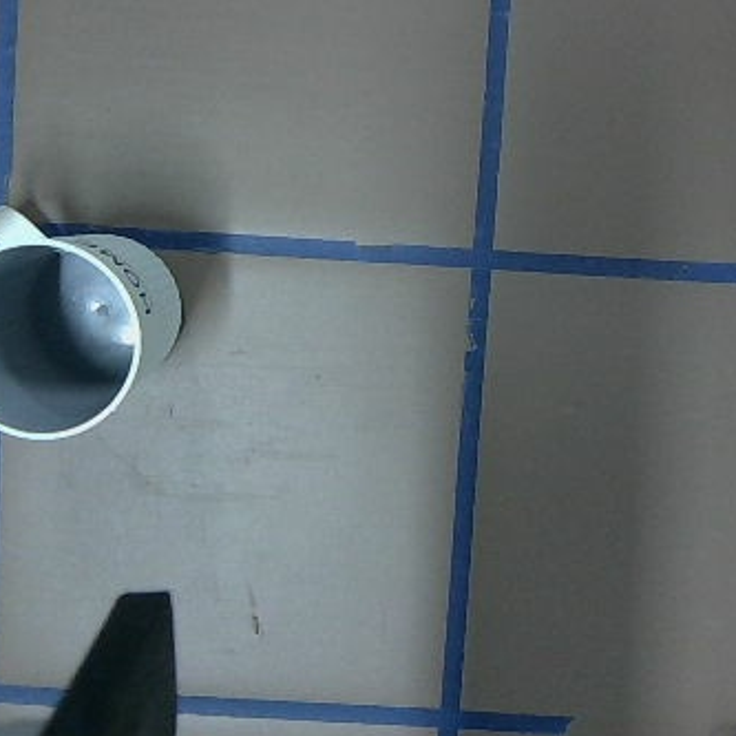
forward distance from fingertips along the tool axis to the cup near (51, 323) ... 14.1 inches.
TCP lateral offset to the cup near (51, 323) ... Left by 7.5 inches.
